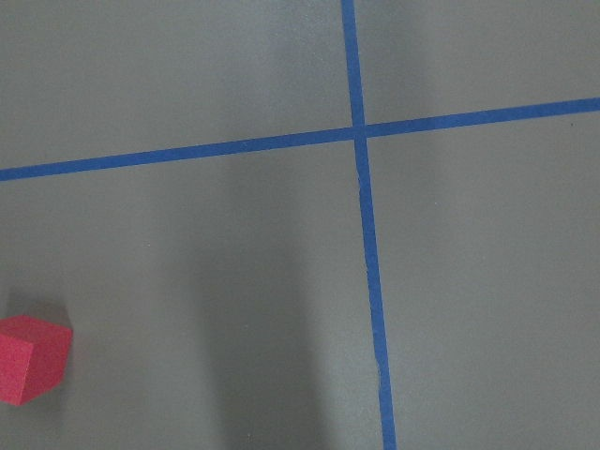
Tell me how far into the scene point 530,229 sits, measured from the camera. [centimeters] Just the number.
33.7
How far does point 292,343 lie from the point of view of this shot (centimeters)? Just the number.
35.5
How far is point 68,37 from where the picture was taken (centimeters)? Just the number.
37.1
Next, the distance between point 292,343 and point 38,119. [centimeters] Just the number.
29.1
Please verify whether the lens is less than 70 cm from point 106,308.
yes
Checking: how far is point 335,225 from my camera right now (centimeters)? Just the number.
35.1
